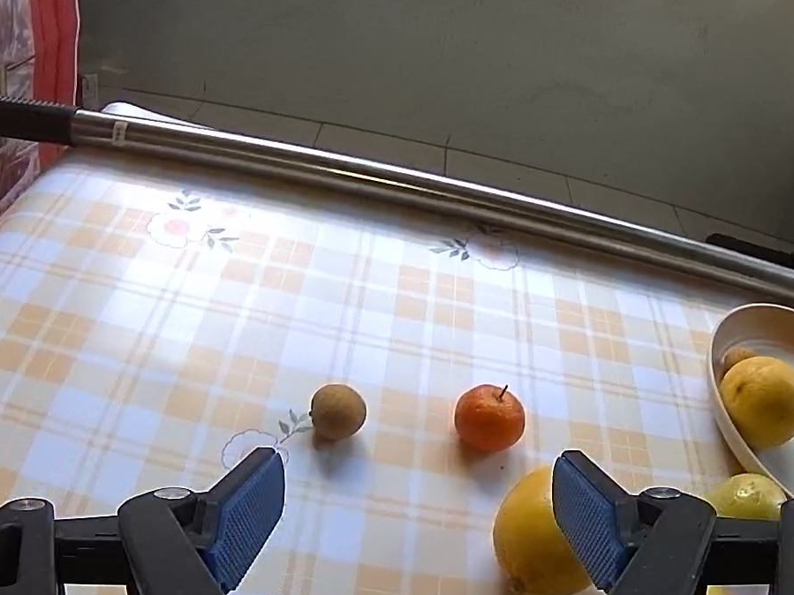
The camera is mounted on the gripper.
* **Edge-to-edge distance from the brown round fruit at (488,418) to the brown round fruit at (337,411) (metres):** 0.05 meters
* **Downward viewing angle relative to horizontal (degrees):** 42 deg
